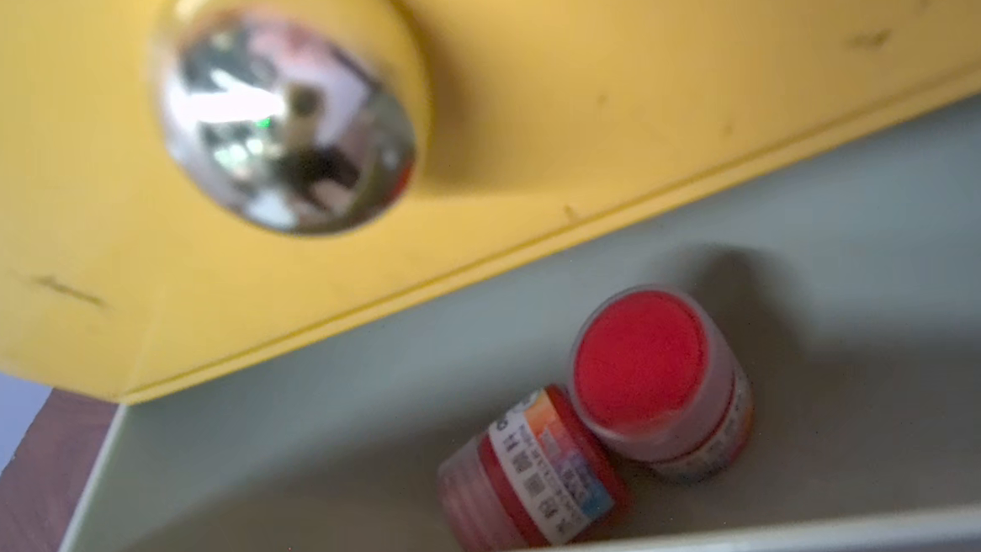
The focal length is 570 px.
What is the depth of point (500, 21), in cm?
5.1
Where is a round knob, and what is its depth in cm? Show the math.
Position in the image: (293, 91)
Edge pixels: (160, 112), (426, 73)
Size in the image = sqrt((426 - 160)^2 + (112 - 73)^2) = 269 px
Physical size: about 2.1 cm
Depth = focal length * physical size / size in the image = 570 * 2.1 / 269 = 4.4 cm
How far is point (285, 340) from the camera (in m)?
0.099
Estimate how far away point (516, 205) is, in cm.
6.7
